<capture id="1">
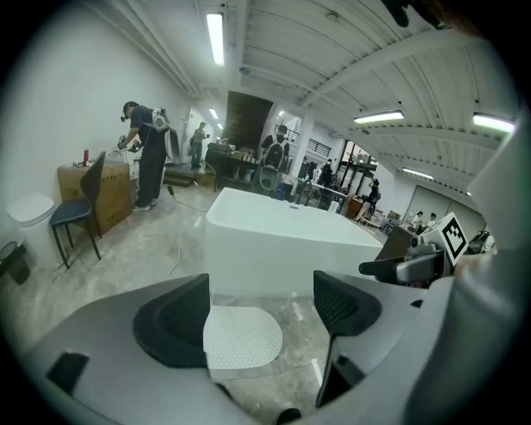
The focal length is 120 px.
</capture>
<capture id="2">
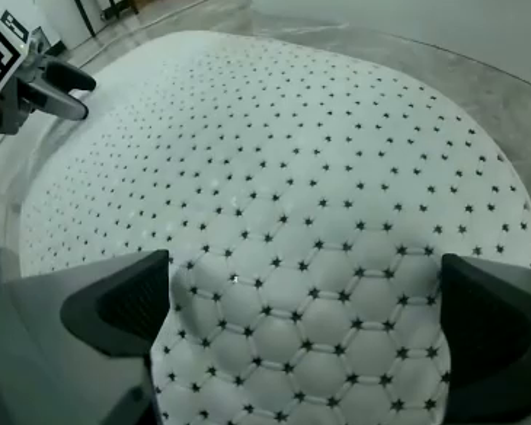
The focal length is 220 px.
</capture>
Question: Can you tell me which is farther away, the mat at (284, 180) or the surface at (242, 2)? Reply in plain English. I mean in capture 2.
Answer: The surface at (242, 2) is more distant.

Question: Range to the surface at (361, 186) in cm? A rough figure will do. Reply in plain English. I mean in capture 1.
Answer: 575 cm from the camera.

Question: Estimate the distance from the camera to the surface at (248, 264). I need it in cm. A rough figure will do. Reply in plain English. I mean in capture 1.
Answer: Somewhere near 66 cm.

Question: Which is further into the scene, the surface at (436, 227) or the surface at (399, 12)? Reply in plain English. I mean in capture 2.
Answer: The surface at (399, 12) is the farther one.

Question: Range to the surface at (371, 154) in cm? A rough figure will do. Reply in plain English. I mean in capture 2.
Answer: Looks like 12 cm.

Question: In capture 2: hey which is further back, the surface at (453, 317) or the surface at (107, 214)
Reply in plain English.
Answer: Looks like the surface at (107, 214).

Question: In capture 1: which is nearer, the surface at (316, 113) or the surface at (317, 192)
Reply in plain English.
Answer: The surface at (316, 113).

